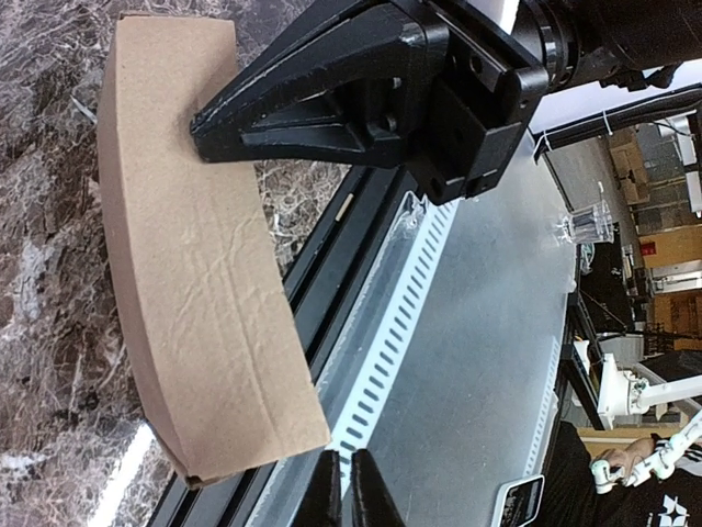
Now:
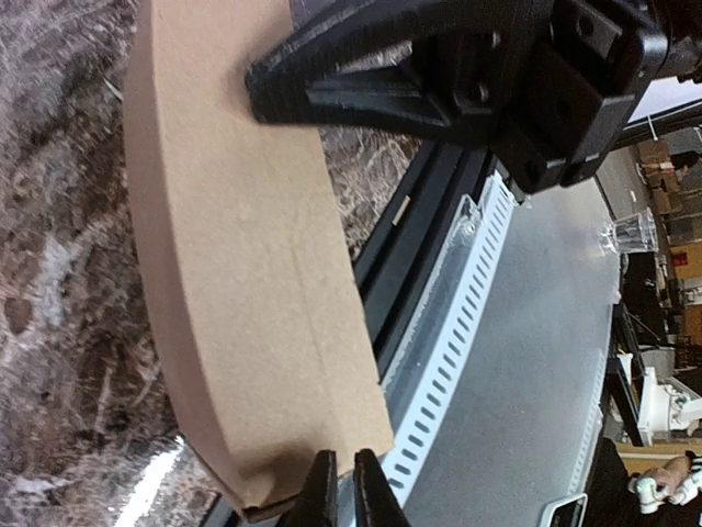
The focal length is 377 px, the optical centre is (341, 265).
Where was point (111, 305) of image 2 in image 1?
[80, 299]
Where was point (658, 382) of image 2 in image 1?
[618, 368]
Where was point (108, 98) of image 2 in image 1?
[74, 113]
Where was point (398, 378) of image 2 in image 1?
[340, 361]
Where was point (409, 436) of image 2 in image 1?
[353, 415]
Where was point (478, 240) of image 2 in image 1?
[421, 233]
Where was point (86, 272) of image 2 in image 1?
[58, 271]
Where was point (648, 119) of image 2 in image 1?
[603, 114]
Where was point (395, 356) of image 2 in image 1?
[337, 341]
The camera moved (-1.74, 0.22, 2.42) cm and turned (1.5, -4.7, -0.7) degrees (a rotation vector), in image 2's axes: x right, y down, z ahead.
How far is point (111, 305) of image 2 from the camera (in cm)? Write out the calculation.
Same point in image 1: (80, 299)
Lens distortion: too large to triangulate
Depth ≈ 14.9 cm
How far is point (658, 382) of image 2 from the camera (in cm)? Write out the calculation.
Same point in image 1: (618, 368)
Lens distortion: too large to triangulate
Depth ≈ 63.1 cm
